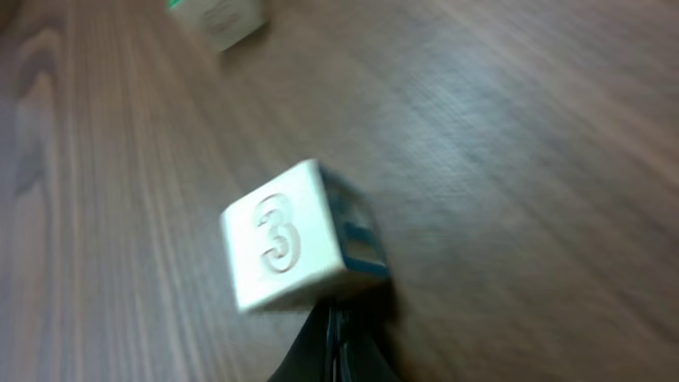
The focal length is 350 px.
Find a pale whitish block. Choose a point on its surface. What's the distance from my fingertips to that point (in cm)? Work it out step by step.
Where the fingertips would meet: at (335, 316), depth ≈ 9.5 cm
Pale whitish block: at (305, 254), depth ≈ 7.9 cm
Forward = object depth - fingertip depth = 7.9 - 9.5 = -1.6 cm
Right of the fingertips ≈ -0.7 cm
Down from the fingertips ≈ -2.0 cm
Total distance = sqrt(forward^2 + right^2 + down^2) = sqrt((-1.6)^2 + (-0.7)^2 + (-2.0)^2) = 2.7 cm
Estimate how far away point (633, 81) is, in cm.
8.3
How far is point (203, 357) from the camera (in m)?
0.12
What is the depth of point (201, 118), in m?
0.17
